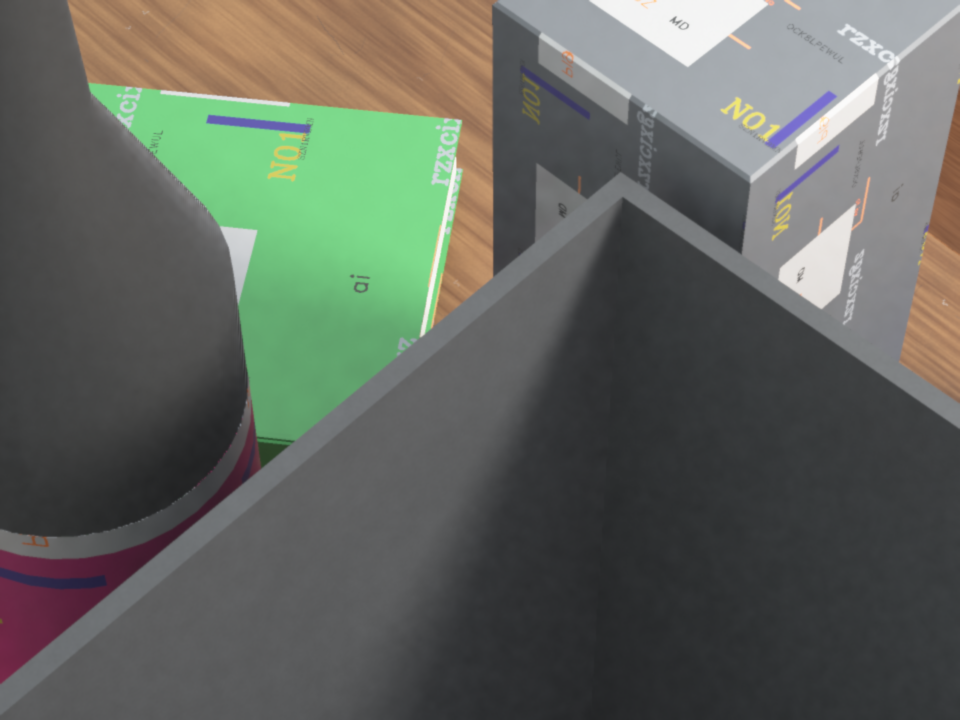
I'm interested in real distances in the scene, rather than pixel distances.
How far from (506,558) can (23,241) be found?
0.443 feet

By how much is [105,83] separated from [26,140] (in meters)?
0.354

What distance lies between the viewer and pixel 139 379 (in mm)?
480

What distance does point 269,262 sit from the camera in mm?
716

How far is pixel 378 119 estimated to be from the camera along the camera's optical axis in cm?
75.0

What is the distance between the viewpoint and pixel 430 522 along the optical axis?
1.607 feet

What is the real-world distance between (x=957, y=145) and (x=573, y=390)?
1358 mm

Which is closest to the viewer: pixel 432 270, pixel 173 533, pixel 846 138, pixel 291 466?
pixel 291 466

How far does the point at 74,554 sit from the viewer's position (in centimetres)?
51.3

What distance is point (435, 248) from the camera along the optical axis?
2.358ft

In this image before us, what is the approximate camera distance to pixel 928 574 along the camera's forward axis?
47.5 centimetres

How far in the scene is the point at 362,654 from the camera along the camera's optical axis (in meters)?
0.502

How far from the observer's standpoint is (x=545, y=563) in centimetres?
55.0

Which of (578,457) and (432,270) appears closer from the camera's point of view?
(578,457)

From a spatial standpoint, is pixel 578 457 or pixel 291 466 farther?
pixel 578 457

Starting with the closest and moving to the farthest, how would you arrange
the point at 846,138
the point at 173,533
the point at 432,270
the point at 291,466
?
the point at 291,466 < the point at 846,138 < the point at 173,533 < the point at 432,270

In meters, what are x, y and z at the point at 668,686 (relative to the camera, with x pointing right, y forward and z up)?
(0.046, 0.591, -0.080)

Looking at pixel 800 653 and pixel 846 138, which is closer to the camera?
pixel 846 138

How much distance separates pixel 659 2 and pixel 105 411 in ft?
0.457

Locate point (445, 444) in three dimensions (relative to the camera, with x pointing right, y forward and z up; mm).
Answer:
(-7, 474, -17)

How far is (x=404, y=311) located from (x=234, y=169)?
7.7cm

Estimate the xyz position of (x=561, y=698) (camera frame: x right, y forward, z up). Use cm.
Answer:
(2.1, 61.1, -8.6)

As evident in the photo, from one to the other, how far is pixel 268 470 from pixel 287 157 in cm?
32.0
